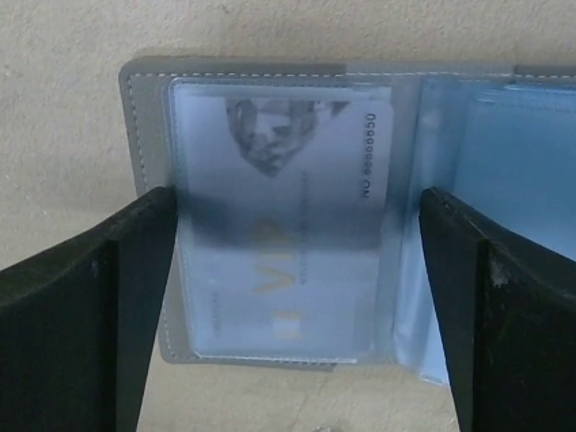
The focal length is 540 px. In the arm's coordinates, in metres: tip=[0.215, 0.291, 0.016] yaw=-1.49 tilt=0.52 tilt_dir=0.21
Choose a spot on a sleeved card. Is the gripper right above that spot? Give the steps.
Sleeved card: at (292, 150)
Spot straight below the gripper: (297, 198)
Offset right in the image ≈ -0.002 m
Offset up in the image ≈ 0.014 m
Image right, in the arm's axes = (cos(yaw), sin(yaw)) = (cos(-1.49), sin(-1.49)) = (0.081, -0.997)
Image up, in the arm's axes = (-sin(yaw), cos(yaw)) = (0.997, 0.081)
Move = offset right × image right + offset up × image up = -0.002 × (0.081, -0.997) + 0.014 × (0.997, 0.081) = (0.014, 0.003) m
Target = tip + move = (0.215, 0.291) + (0.014, 0.003) = (0.229, 0.294) m
Distance to move = √(0.014² + 0.003²) = 0.014 m
Lined up (within 0.02 m)? 0.014 < 0.02, so yes
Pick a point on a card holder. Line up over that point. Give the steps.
Card holder: at (141, 136)
Spot straight below the gripper: (297, 198)
Offset right in the image ≈ -0.045 m
Offset up in the image ≈ 0.017 m
Image right, in the arm's axes = (cos(yaw), sin(yaw)) = (cos(-1.49), sin(-1.49)) = (0.081, -0.997)
Image up, in the arm's axes = (-sin(yaw), cos(yaw)) = (0.997, 0.081)
Move = offset right × image right + offset up × image up = -0.045 × (0.081, -0.997) + 0.017 × (0.997, 0.081) = (0.013, 0.046) m
Target = tip + move = (0.215, 0.291) + (0.013, 0.046) = (0.228, 0.337) m
Distance to move = √(0.013² + 0.046²) = 0.048 m
Lined up before the move (within 0.02 m)? 0.048 ≥ 0.02, so no
